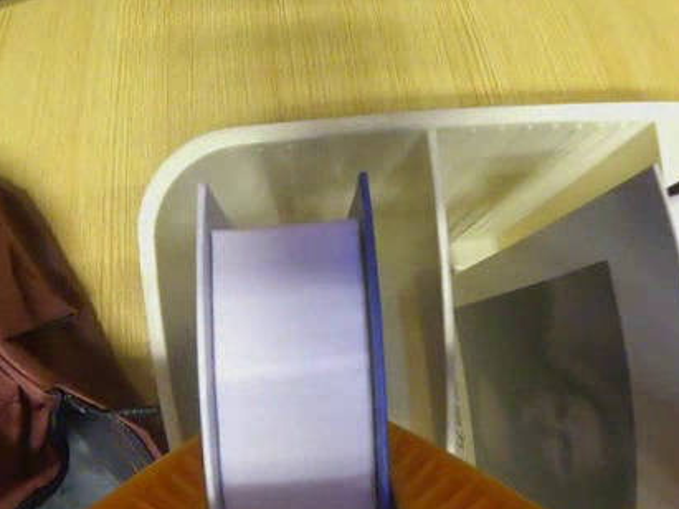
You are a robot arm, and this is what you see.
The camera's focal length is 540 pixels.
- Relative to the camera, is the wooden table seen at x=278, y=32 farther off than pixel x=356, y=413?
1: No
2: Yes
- 2
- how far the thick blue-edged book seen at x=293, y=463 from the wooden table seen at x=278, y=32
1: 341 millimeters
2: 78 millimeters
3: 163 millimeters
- 1
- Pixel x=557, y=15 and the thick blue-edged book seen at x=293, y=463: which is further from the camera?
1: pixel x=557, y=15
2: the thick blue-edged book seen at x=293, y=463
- 1
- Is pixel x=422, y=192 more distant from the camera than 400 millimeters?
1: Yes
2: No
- 2
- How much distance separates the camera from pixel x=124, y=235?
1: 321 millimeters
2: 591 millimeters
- 1
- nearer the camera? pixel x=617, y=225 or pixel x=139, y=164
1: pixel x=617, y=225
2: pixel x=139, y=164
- 1
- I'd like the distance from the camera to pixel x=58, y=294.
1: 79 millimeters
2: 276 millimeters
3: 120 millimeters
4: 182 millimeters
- 2
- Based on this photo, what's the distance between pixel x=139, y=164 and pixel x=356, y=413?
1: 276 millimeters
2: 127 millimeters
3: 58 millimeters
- 1
